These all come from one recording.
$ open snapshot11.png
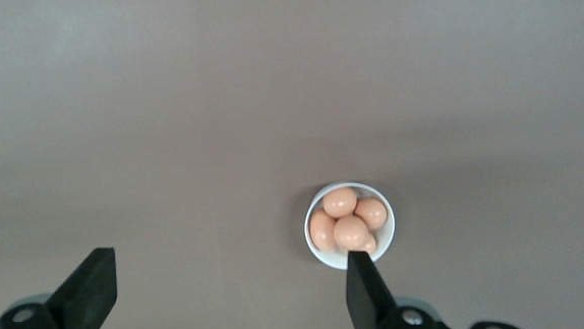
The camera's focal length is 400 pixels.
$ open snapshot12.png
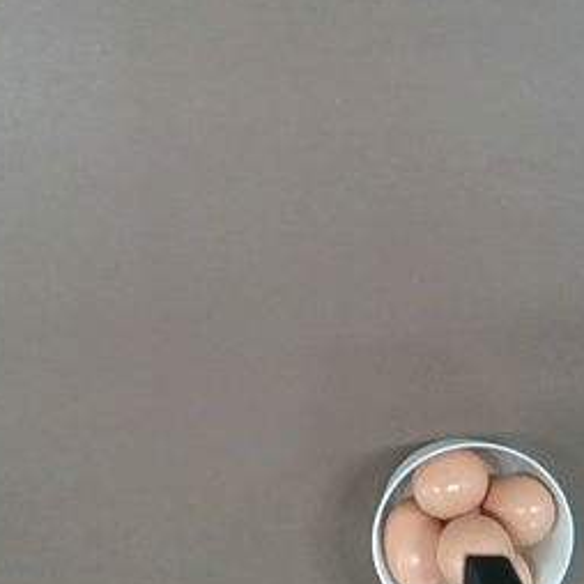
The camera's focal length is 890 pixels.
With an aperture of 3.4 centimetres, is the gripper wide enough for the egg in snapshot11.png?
No.
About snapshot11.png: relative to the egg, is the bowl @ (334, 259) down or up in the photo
down
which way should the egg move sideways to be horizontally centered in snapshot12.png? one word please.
left
